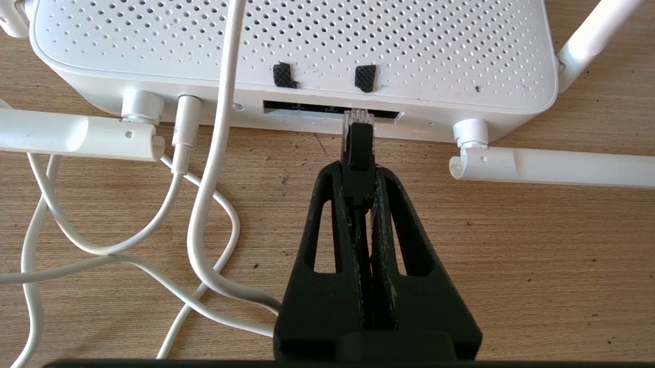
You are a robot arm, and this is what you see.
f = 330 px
Query: Work out which of the router at 307,46 and the spot at pixel 583,211 is closer to the camera.
Result: It's the router at 307,46.
Query: In this picture, how far from the camera is the spot at pixel 649,61?
Result: 20.8 centimetres.
Query: What's the length of the vector from the spot at pixel 649,61 to the router at 307,46?
Result: Roughly 22.7 centimetres in a straight line.
Query: What is the distance between the camera and the spot at pixel 246,349?
Result: 13.6 centimetres or so.
